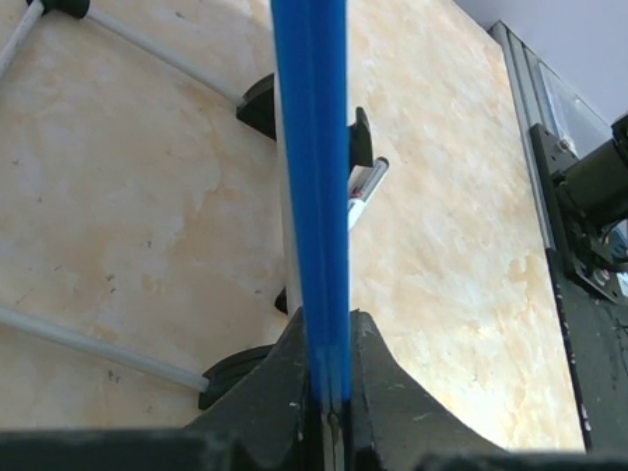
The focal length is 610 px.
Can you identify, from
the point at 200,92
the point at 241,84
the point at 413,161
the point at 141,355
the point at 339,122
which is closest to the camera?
the point at 339,122

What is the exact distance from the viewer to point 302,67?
5.4 cm

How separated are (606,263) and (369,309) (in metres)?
0.302

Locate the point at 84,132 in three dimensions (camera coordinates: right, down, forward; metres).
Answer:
(-0.087, -0.039, 0.231)

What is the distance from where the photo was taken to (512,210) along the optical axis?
1.493ft

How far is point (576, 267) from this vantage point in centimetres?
45.5

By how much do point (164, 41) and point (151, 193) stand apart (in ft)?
0.316

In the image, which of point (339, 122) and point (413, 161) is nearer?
point (339, 122)

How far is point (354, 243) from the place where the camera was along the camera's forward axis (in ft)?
0.994

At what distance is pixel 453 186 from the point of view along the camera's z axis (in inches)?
16.23

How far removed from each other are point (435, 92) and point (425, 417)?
0.435m

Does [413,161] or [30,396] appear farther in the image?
[413,161]

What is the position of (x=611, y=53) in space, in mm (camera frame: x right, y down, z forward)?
(376, -229, 751)

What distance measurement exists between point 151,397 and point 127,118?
0.388ft

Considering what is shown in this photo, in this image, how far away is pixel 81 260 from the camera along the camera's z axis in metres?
0.201

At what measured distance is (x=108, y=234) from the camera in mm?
213

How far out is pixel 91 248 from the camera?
0.206 meters

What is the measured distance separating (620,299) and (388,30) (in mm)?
290

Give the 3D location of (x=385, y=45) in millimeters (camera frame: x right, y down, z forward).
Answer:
(55, -147, 468)

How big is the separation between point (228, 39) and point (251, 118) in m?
0.060

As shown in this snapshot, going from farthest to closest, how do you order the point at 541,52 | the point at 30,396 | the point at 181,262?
the point at 541,52 → the point at 181,262 → the point at 30,396

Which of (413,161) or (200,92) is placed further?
(413,161)

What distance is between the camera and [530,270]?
419 mm
